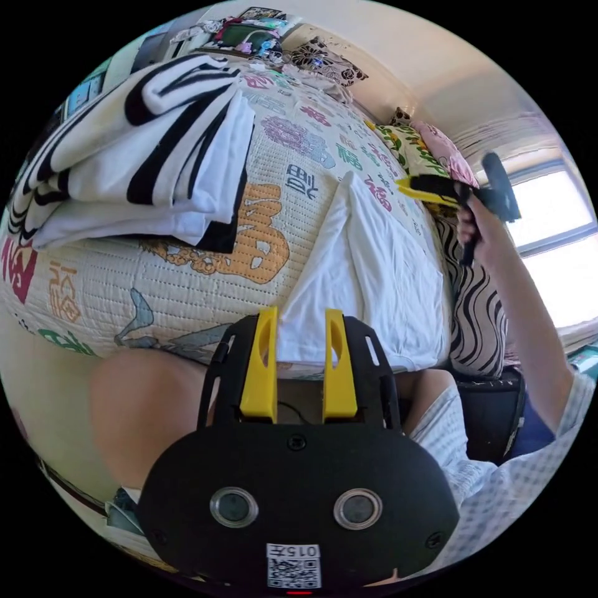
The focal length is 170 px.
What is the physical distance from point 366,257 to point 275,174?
223 millimetres

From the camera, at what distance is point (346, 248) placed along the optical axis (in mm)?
303

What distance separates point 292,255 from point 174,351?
19.4 cm

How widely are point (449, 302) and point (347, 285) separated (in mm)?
826

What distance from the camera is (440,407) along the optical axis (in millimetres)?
362

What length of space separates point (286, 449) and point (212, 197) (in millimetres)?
130

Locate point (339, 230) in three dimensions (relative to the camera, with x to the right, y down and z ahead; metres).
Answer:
(0.063, -0.128, 0.281)

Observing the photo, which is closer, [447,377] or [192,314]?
[192,314]

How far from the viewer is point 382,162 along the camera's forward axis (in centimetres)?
58.1

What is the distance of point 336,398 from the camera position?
0.213ft

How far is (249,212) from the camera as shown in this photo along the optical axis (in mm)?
217

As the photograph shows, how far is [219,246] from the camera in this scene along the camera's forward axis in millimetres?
178

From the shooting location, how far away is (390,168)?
62.7cm

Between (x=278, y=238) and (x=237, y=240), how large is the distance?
0.058 meters

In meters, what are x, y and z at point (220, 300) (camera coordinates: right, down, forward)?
(-0.087, -0.005, 0.172)

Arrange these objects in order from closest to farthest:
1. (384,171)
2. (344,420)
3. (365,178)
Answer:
(344,420) < (365,178) < (384,171)

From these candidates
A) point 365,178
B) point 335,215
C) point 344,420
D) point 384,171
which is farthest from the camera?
point 384,171

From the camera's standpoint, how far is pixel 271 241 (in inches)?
8.83

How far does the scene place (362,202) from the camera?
0.325 meters

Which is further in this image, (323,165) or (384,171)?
(384,171)

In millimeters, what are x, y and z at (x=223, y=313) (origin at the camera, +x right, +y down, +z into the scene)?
(-84, 9, 173)

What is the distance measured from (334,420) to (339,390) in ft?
0.042

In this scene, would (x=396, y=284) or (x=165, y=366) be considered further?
(x=396, y=284)
